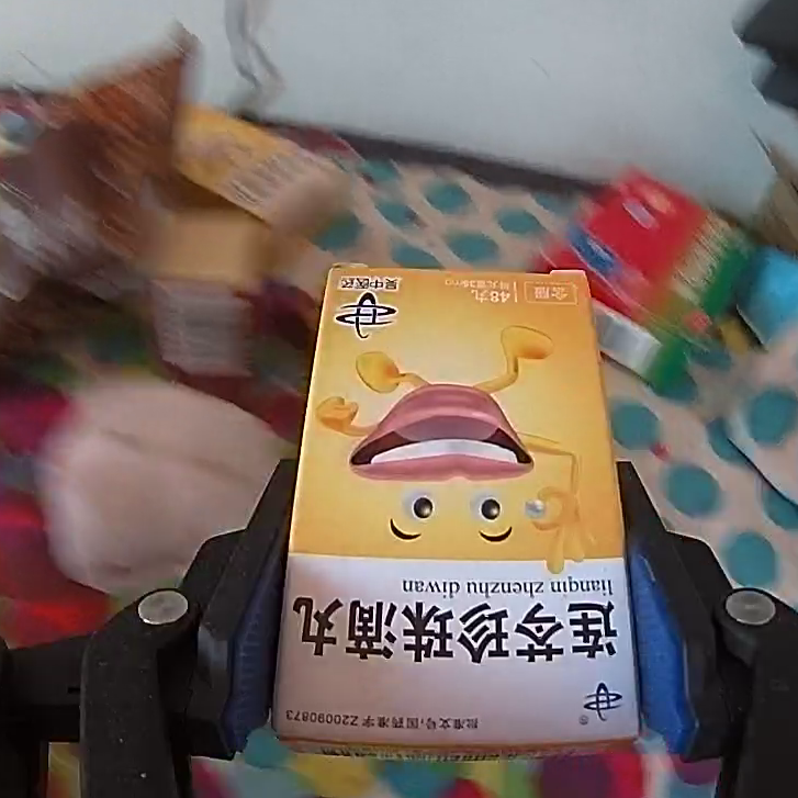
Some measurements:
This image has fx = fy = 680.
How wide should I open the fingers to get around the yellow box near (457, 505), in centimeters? Roughly 4.8 centimeters
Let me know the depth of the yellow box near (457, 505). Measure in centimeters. Roughly 9.5 centimeters
